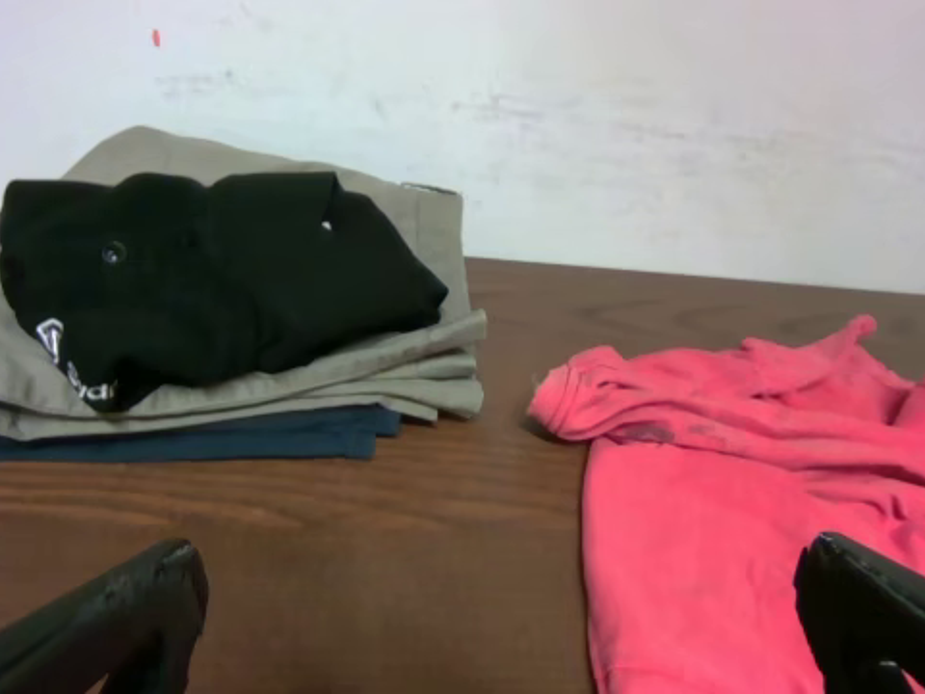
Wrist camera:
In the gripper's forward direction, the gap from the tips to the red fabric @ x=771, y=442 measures 268mm.
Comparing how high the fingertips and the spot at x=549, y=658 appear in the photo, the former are higher.
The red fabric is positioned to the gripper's right.
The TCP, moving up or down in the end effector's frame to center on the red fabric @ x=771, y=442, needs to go 162mm down.
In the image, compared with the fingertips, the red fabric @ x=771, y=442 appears higher.
